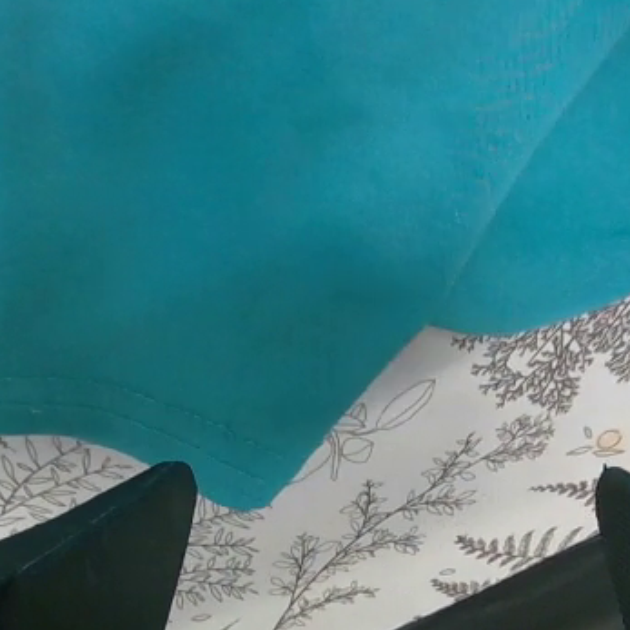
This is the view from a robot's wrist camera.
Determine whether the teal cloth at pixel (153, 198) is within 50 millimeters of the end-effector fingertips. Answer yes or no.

No

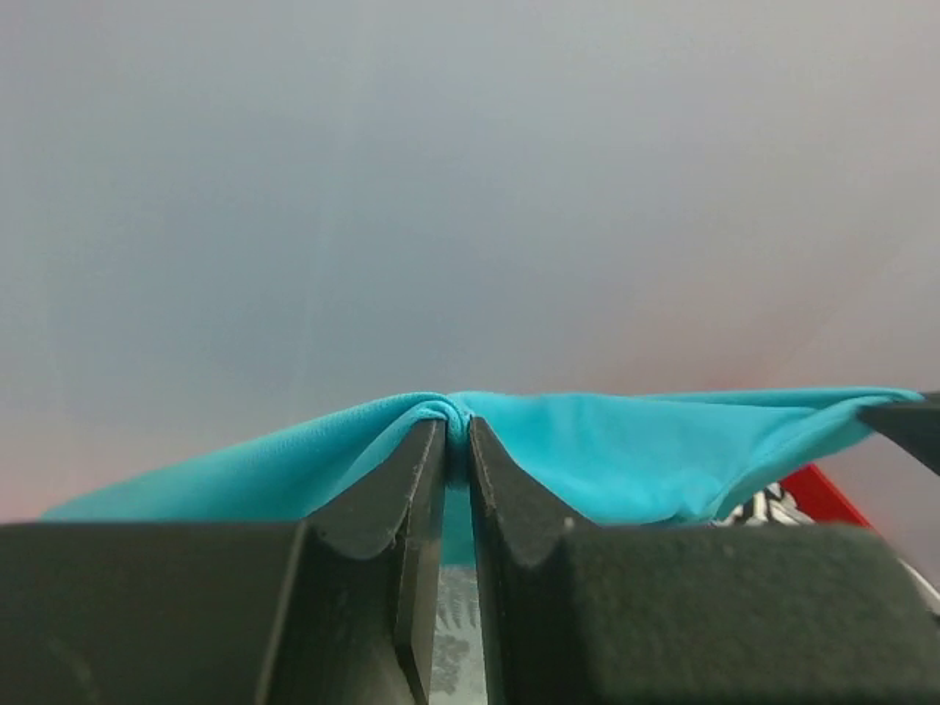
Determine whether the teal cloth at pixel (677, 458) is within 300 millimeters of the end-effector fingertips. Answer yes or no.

Yes

